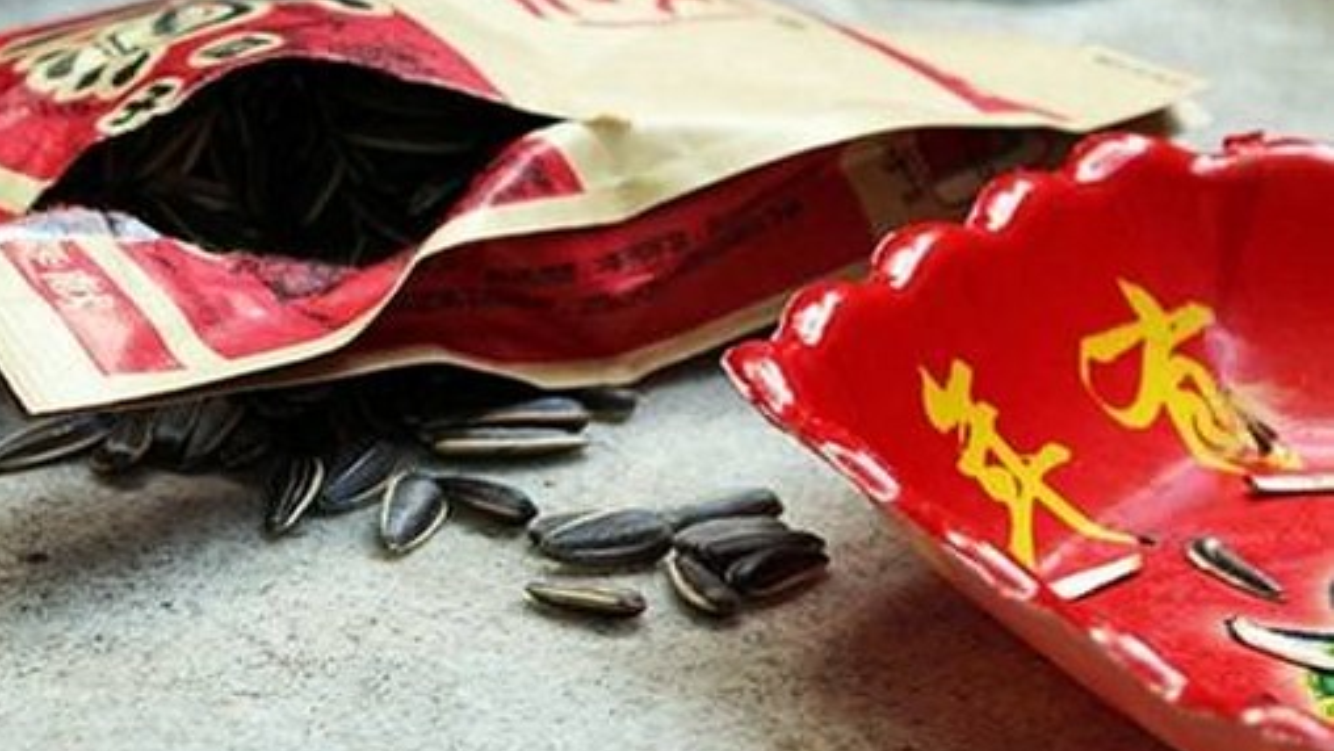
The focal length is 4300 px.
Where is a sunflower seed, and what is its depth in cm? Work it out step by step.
Position in the image: (518, 416)
Edges: (424, 426), (586, 410)
Span in the image = sqrt((586 - 424)**2 + (426 - 410)**2) = 163 px
Real span ~ 2.1 cm
Distance from the camera = focal length * real span / span in the image = 4300 * 2.1 / 163 = 55.4 cm
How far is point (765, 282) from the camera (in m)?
0.579
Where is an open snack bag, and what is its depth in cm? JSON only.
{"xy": [382, 169], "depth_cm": 58.3}
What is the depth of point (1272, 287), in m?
0.573
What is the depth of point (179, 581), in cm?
51.7
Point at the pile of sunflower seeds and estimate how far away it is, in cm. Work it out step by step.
Position in the image: (424, 479)
Edges: (14, 431), (825, 550)
Span in the image = sqrt((825 - 14)**2 + (550 - 431)**2) = 820 px
Real span ~ 10.3 cm
Distance from the camera = focal length * real span / span in the image = 4300 * 10.3 / 820 = 54.0 cm
